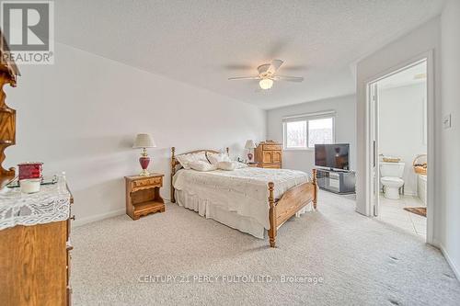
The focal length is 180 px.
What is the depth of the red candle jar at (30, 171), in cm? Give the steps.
Edge pixels: (18, 171), (42, 171)
Actual span ≈ 16.7 cm
Span in pixels = 42 - 18 = 24 px
Depth = focal length · actual span / span in pixels = 180 · 16.7 / 24 = 125.2 cm
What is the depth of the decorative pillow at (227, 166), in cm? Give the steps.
Edge pixels: (216, 165), (235, 165)
Actual span ≈ 38.4 cm
Span in pixels = 235 - 216 = 19 px
Depth = focal length · actual span / span in pixels = 180 · 38.4 / 19 = 363.8 cm
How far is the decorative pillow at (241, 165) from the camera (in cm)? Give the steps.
Edge pixels: (234, 165), (247, 165)
Actual span ≈ 29.3 cm
Span in pixels = 247 - 234 = 13 px
Depth = focal length · actual span / span in pixels = 180 · 29.3 / 13 = 405.7 cm
